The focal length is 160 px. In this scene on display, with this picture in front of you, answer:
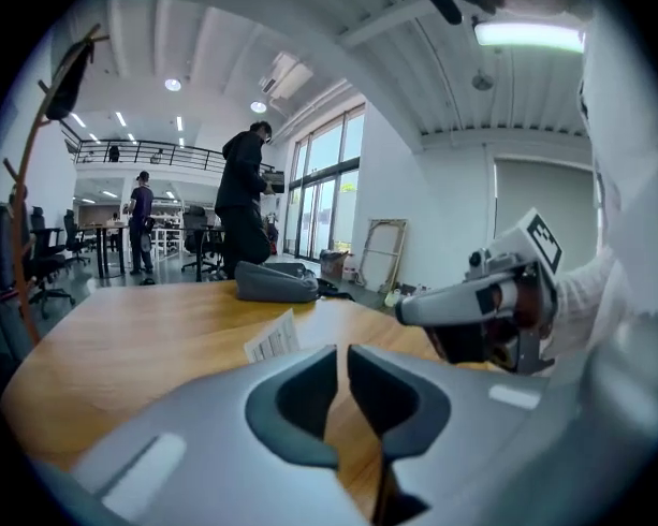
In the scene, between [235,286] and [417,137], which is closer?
[235,286]

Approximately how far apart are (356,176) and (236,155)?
311.7 cm

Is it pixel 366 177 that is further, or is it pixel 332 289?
pixel 366 177

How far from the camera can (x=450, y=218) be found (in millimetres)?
1929

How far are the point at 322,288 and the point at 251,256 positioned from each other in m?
0.664

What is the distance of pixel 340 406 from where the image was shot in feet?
0.641

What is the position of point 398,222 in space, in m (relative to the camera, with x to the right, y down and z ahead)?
(1.132, -0.663, 2.465)

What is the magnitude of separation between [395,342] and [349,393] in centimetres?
19.9

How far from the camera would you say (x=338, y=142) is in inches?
152.24

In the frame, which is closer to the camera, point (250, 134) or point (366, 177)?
point (250, 134)

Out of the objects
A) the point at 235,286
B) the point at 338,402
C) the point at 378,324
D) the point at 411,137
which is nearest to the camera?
the point at 338,402

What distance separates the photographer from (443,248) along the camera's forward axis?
201.1 cm

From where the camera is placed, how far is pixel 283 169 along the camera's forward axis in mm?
5307

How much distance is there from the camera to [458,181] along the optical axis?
178.7cm

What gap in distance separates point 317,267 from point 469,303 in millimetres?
3852

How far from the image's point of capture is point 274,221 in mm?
5531

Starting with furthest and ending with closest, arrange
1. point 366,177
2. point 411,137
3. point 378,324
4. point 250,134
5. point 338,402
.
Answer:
1. point 366,177
2. point 411,137
3. point 250,134
4. point 378,324
5. point 338,402

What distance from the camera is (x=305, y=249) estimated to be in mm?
4902

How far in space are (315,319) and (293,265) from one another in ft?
1.558

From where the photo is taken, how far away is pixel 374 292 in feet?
8.388

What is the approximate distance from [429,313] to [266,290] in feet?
1.768

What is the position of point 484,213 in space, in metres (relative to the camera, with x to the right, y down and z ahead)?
(2.068, -0.684, 1.586)

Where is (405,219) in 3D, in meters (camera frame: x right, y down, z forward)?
(1.215, -0.704, 2.394)
